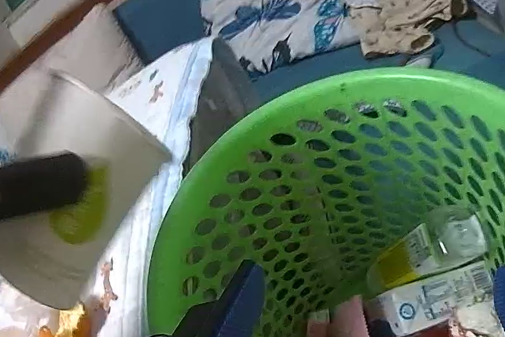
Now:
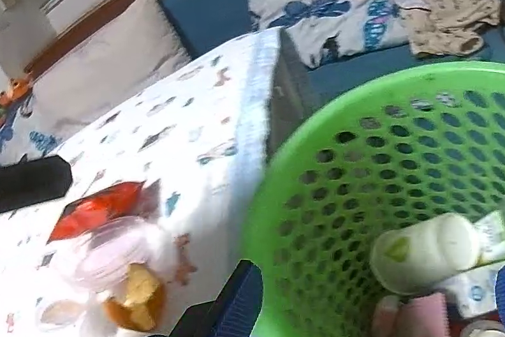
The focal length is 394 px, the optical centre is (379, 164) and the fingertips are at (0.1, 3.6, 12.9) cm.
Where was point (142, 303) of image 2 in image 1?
[71, 332]
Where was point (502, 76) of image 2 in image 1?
[423, 82]
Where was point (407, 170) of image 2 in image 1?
[329, 185]
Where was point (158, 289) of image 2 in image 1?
[83, 318]
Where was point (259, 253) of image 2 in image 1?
[166, 283]
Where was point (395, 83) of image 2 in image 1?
[308, 96]
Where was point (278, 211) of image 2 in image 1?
[187, 237]
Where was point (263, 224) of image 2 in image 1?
[170, 252]
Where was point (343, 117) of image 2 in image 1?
[254, 134]
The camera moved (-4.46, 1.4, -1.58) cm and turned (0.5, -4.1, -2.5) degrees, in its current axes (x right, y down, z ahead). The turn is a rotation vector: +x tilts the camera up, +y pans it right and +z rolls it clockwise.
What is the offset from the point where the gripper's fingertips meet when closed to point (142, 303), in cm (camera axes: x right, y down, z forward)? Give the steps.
Same point in image 1: (71, 332)
Lens distortion: too large to triangulate
Depth by eye ≈ 22.0 cm
Right of the camera ≈ -16.1 cm
Down from the camera ≈ 9.5 cm
From the fingertips = (right, down, depth) - fingertips = (-16.1, 9.5, 22.0) - (0.1, 3.6, 12.9) = (-16.2, 5.9, 9.1) cm
Would the fingertips close on that exact spot? no
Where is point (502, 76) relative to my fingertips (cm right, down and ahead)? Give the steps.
Same point in image 1: (423, 82)
Lens distortion: too large to triangulate
Depth by eye ≈ 29.5 cm
Right of the camera ≈ 9.7 cm
Down from the camera ≈ -7.0 cm
From the fingertips = (right, down, depth) - fingertips = (9.7, -7.0, 29.5) - (0.1, 3.6, 12.9) = (9.6, -10.6, 16.6) cm
Would the fingertips close on that exact spot? no
